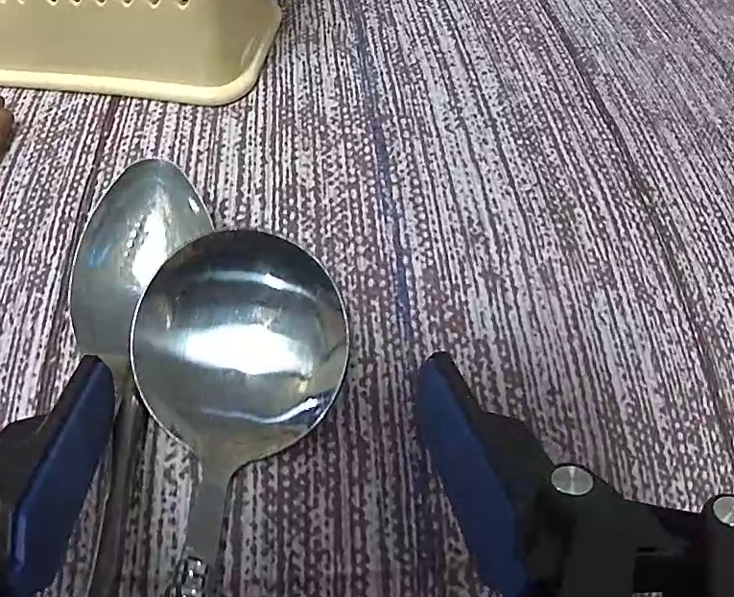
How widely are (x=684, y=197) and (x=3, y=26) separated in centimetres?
22.9

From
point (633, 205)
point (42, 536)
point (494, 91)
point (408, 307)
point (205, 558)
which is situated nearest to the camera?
point (42, 536)

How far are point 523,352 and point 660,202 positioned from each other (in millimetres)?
74

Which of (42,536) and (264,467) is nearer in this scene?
(42,536)

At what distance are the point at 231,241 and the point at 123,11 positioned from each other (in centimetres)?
8.5

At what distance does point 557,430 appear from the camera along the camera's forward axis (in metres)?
0.128

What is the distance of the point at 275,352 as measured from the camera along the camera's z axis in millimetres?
113

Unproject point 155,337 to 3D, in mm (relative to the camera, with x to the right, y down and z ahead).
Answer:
(-41, 8, 111)

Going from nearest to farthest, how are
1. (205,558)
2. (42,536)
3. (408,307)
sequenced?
(42,536)
(205,558)
(408,307)

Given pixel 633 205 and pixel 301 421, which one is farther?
pixel 633 205

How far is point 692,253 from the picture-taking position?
15.7cm

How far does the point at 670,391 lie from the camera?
0.441 ft

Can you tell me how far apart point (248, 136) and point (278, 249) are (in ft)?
0.199

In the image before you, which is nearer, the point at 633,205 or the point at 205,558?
the point at 205,558

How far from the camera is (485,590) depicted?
0.109 meters

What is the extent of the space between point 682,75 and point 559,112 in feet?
0.243

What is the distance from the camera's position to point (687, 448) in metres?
0.127

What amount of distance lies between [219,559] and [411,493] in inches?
1.60

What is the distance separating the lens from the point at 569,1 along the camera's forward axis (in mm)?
222

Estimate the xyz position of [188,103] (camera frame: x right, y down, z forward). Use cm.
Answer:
(-5.5, -6.0, 17.0)

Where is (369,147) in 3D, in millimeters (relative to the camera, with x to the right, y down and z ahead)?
(1, -43, 167)

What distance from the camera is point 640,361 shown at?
0.138 m

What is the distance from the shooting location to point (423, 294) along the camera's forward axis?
0.144 metres
